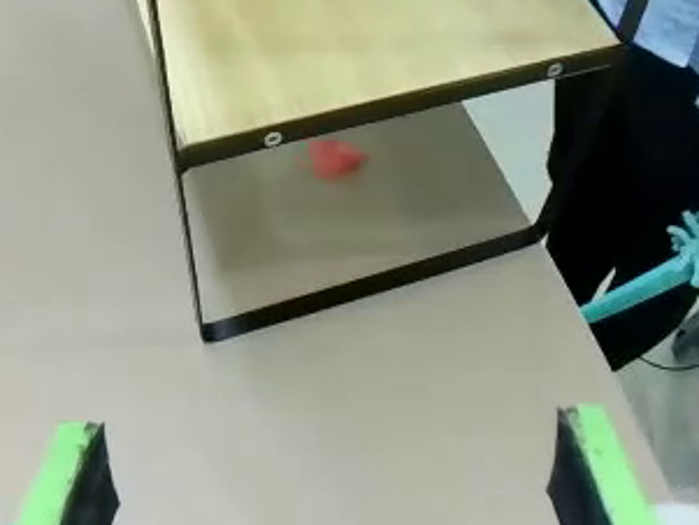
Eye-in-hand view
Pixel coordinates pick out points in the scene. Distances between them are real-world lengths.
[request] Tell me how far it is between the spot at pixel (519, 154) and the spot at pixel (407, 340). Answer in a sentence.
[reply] The real-world distance between the spot at pixel (519, 154) and the spot at pixel (407, 340) is approximately 121.6 cm.
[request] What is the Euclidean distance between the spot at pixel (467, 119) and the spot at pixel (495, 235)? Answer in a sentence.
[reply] Taking depth into account, the spot at pixel (467, 119) and the spot at pixel (495, 235) are 8.8 cm apart.
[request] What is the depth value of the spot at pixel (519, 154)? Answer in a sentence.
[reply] The spot at pixel (519, 154) appears at a camera distance of 160.4 cm.
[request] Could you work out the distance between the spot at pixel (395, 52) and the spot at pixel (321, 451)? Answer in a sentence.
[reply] The Euclidean distance from the spot at pixel (395, 52) to the spot at pixel (321, 451) measures 20.1 cm.
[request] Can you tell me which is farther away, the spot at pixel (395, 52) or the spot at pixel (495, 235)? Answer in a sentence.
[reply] Measured from the camera, the farther of the spot at pixel (395, 52) and the spot at pixel (495, 235) is the spot at pixel (495, 235).
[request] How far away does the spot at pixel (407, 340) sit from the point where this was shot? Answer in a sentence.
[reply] In camera coordinates, the spot at pixel (407, 340) has a depth of 45.2 cm.
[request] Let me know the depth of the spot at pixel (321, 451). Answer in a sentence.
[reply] The spot at pixel (321, 451) is at a depth of 41.7 cm.
